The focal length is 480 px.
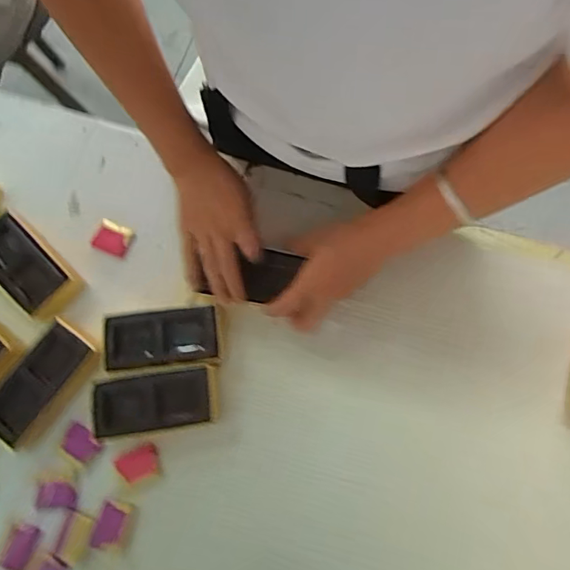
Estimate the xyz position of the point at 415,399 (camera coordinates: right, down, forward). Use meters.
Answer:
(0.141, 0.119, 0.511)

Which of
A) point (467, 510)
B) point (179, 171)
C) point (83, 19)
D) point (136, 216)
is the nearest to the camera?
point (83, 19)

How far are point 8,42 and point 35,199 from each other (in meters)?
0.64

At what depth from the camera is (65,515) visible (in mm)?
485

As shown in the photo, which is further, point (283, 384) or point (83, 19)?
point (283, 384)

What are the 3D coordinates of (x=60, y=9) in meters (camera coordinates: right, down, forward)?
(-0.176, -0.220, 0.372)

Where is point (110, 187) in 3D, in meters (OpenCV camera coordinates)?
(-0.195, -0.114, 0.551)

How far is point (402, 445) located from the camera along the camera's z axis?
1.654 ft

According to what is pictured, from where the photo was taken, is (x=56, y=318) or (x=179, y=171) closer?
(x=179, y=171)

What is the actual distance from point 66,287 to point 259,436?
0.25m

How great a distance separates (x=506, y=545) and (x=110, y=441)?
39.4 centimetres

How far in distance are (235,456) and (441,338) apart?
244 mm

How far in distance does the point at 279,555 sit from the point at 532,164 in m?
0.41

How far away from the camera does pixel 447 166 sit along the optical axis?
351 millimetres

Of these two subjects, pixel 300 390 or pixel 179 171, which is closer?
pixel 179 171

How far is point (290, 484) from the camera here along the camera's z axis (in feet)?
1.60

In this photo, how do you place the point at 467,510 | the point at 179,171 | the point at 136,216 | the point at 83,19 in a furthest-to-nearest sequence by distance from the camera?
1. the point at 136,216
2. the point at 467,510
3. the point at 179,171
4. the point at 83,19

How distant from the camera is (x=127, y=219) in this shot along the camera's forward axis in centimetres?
54.1

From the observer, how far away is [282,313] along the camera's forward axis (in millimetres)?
455

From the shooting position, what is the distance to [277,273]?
0.47m

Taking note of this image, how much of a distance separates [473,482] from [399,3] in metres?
0.45

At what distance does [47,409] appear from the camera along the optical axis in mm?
487

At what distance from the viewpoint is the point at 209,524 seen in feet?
1.56
